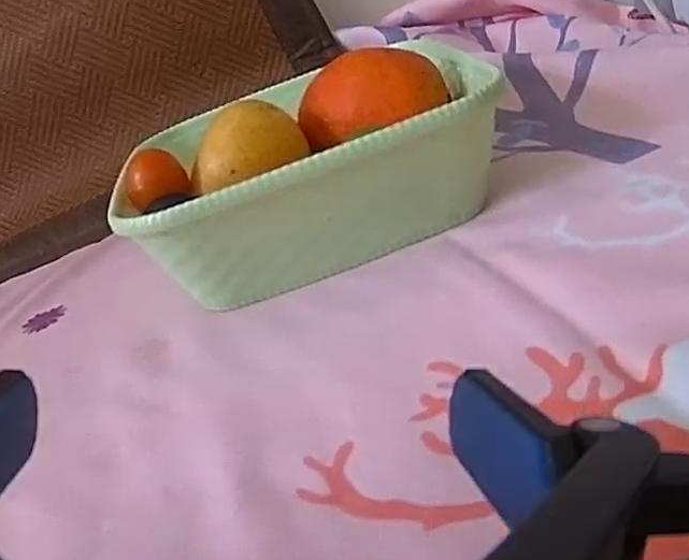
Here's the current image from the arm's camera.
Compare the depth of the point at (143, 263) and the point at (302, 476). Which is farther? The point at (143, 263)
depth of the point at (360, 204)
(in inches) Around 12.2 in
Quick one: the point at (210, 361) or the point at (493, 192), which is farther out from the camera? The point at (493, 192)
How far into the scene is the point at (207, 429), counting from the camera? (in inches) Around 10.1 in
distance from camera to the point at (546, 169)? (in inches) Around 13.6 in
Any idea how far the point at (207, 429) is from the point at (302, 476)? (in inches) Around 1.8 in
